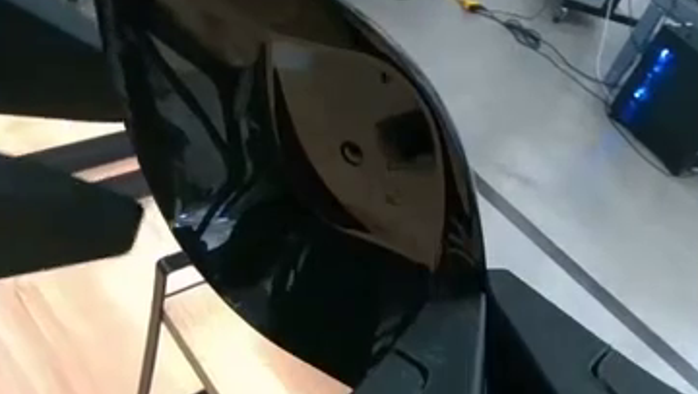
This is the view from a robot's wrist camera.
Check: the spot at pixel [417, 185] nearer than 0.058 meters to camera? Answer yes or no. No
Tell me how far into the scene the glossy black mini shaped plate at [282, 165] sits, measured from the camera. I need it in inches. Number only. 5.0
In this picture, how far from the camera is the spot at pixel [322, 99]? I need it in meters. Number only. 0.114
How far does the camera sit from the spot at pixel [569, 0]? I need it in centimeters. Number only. 333.3
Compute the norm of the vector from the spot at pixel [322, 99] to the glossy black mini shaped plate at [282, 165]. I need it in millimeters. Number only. 19
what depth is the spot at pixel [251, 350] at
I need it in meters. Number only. 0.364
